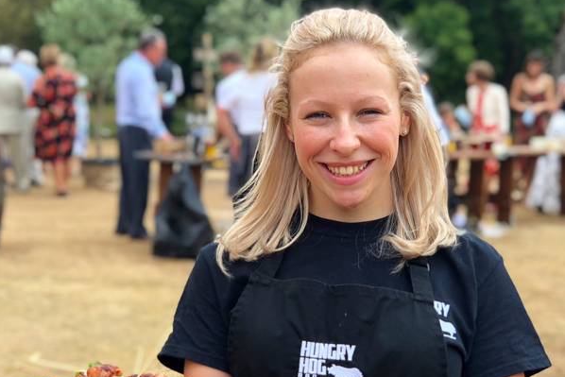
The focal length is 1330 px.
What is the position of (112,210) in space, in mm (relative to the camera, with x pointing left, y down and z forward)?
(2021, 259, 15886)

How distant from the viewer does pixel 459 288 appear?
2334 millimetres

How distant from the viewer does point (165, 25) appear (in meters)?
43.2

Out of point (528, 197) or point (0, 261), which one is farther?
point (528, 197)

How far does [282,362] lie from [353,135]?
41 centimetres

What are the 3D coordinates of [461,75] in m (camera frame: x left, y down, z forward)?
(-5.33, -3.37, 39.77)

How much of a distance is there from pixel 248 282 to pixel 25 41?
58044 millimetres

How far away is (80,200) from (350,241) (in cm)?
1488

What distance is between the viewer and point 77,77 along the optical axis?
1819 centimetres

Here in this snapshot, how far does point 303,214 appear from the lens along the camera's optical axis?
7.92 feet

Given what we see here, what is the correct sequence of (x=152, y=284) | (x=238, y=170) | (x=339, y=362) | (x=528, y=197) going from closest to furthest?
1. (x=339, y=362)
2. (x=152, y=284)
3. (x=238, y=170)
4. (x=528, y=197)

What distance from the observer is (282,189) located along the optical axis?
2.45 metres

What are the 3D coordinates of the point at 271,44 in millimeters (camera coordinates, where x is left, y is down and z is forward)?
(97, -1286, 11950)

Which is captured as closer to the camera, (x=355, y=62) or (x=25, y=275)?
(x=355, y=62)

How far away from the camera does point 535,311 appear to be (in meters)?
9.36

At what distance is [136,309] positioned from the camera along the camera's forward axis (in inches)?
356

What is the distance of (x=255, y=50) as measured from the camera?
11.8m

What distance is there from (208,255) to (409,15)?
123 ft

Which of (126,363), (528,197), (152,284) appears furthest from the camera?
(528,197)

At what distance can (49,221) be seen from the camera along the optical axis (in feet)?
47.2

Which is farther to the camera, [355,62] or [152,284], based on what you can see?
[152,284]

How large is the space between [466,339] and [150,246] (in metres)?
10.3

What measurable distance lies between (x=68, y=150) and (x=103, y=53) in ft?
46.1
